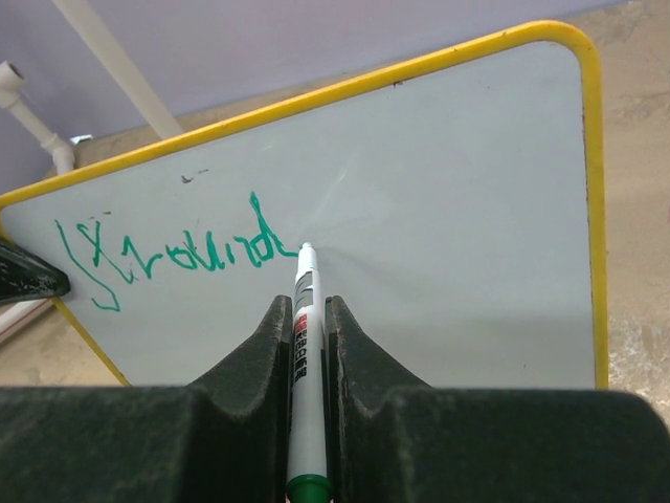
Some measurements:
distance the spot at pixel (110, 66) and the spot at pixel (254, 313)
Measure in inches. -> 13.0
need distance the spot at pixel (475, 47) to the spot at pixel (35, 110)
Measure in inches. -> 36.1
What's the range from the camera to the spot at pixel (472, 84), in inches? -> 6.4
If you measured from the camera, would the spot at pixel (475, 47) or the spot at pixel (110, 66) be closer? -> spot at pixel (475, 47)
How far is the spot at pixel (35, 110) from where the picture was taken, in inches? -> 32.2
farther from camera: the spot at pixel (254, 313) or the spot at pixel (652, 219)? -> spot at pixel (652, 219)
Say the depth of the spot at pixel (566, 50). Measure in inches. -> 5.9
